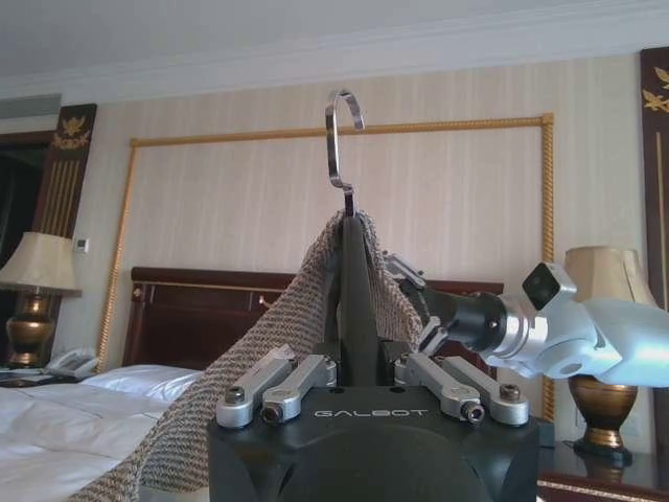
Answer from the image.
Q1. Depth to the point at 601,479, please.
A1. 3.8 feet

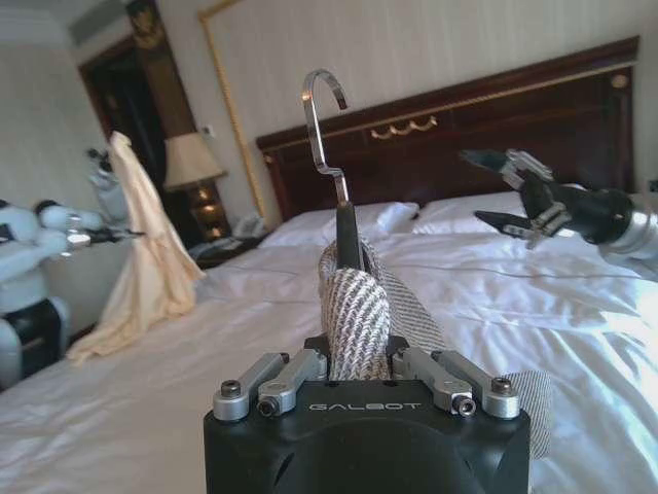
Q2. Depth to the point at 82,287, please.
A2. 11.0 feet

